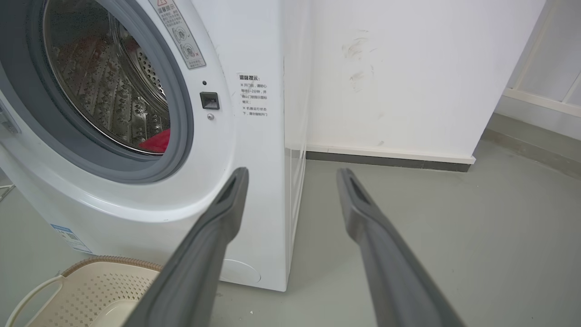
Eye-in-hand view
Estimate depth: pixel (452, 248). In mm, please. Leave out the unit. 631
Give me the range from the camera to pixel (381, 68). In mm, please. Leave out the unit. 749
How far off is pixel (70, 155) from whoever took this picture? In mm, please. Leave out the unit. 394
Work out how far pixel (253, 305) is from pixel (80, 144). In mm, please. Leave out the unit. 497
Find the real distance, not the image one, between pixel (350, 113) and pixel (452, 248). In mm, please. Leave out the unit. 545
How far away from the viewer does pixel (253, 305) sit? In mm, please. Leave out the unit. 519
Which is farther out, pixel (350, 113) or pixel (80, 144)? pixel (350, 113)
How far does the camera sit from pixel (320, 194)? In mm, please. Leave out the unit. 828
